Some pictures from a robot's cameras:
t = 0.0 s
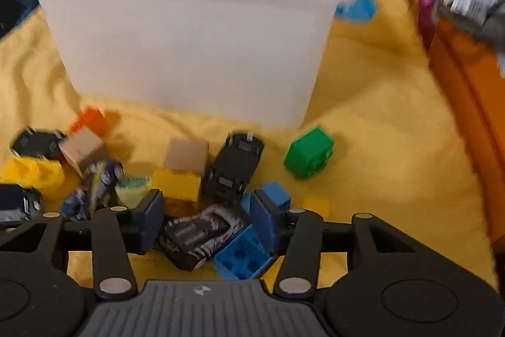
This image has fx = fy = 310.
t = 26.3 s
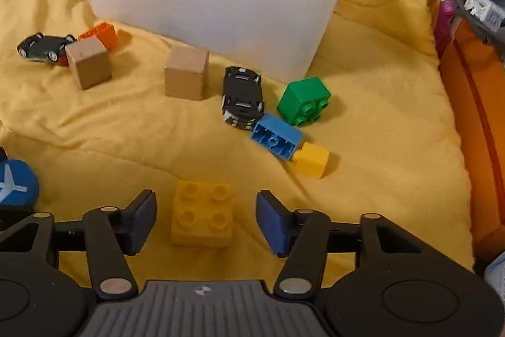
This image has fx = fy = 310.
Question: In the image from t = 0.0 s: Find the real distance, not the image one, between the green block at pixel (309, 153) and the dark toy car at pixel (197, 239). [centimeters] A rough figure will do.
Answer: 10 centimetres.

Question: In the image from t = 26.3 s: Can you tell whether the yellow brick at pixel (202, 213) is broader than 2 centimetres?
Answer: Yes.

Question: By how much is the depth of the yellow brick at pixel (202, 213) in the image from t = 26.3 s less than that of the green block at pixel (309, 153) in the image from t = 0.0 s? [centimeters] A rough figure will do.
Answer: 5 centimetres.

